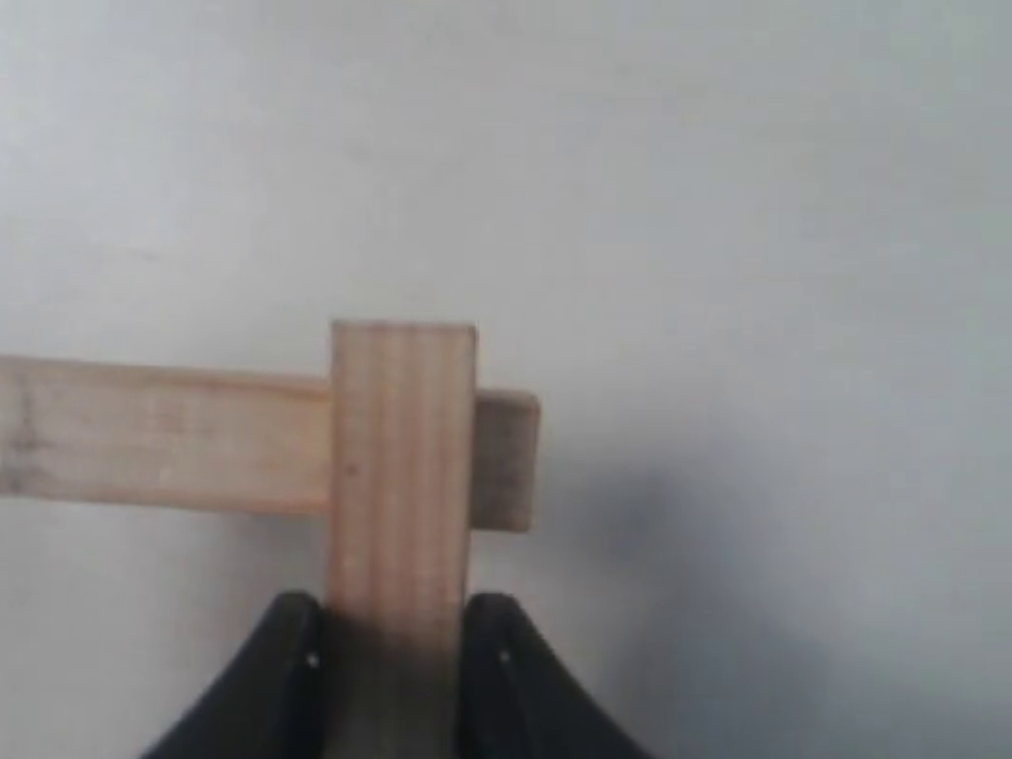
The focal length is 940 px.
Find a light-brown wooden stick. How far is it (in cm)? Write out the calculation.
Pixel: (400, 379)
Endpoints: (333, 617), (456, 620)
Span in pixels = sqrt((456 - 333)**2 + (620 - 617)**2) = 123 px
True span ~ 1.3 cm
Depth = focal length * true span / span in pixels = 940 * 1.3 / 123 = 9.9 cm
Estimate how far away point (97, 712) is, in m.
0.18
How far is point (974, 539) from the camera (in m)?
0.15
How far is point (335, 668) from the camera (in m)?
0.10
